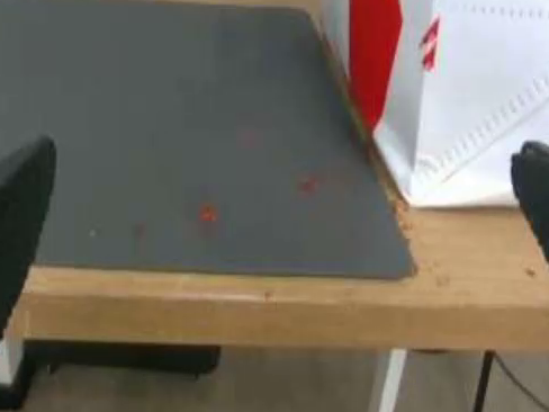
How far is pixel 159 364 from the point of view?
4.514 ft

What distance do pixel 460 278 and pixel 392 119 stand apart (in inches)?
3.49

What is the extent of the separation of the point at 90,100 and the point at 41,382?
3.468ft

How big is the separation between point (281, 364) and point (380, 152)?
1.100m

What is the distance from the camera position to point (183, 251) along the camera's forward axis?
0.280 m

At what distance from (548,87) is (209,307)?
8.21 inches

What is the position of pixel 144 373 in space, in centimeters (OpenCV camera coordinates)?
(-32.7, 31.1, 136.4)

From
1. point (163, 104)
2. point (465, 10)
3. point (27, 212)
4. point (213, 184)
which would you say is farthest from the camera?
point (163, 104)

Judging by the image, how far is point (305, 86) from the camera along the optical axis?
0.466 meters

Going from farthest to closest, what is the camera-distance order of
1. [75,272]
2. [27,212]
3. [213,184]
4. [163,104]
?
[163,104] > [213,184] > [75,272] > [27,212]

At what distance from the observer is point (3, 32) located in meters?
0.493

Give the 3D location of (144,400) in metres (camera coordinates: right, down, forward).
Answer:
(-0.312, 0.345, 1.305)

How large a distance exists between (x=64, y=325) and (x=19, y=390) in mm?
1160

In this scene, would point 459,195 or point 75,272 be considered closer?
point 75,272

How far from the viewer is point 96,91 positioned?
416 millimetres

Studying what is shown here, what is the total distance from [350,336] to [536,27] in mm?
161

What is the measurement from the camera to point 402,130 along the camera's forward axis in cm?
33.5

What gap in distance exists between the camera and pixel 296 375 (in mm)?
1429

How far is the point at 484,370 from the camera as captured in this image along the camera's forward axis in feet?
4.581

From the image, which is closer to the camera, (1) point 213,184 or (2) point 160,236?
(2) point 160,236

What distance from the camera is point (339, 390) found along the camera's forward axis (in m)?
1.415

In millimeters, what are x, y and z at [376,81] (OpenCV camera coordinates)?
(64, -60, 349)

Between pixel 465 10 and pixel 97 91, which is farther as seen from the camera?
pixel 97 91
